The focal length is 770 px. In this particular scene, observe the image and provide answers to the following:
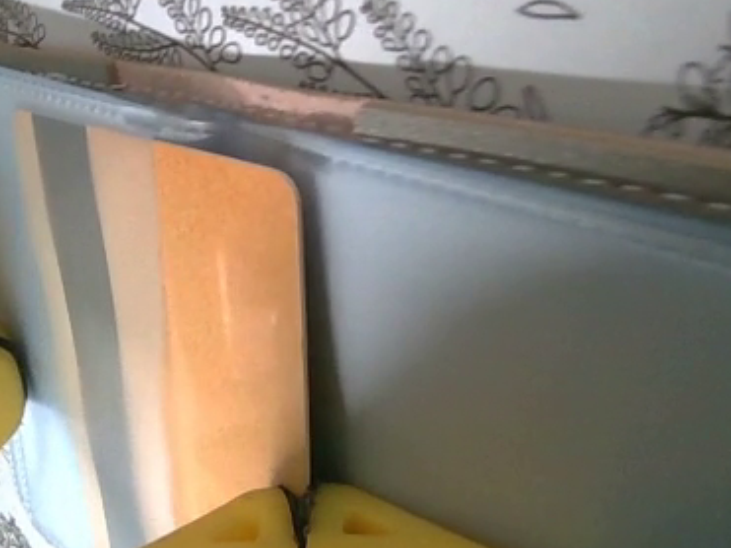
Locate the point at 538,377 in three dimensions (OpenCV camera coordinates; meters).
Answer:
(0.015, 0.009, 0.069)

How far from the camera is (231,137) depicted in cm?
8.3

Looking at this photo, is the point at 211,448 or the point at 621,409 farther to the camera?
the point at 211,448

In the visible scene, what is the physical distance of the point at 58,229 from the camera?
0.110m

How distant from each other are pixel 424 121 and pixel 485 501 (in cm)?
3.7

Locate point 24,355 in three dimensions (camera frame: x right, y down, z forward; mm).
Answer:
(-60, 14, 131)

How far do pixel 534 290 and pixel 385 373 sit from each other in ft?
0.066

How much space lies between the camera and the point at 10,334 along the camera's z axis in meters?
0.132

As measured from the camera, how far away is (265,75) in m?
0.084

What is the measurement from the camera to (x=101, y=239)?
4.05 inches

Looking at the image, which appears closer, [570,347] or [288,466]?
[570,347]

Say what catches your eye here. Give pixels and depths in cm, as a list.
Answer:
- orange card [227, 316]: 8.9 cm

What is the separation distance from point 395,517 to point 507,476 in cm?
1.5

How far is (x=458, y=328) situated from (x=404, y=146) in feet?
0.057

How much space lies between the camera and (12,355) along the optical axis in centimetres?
13.2

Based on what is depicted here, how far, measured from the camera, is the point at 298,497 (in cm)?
8.9

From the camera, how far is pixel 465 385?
0.244 ft
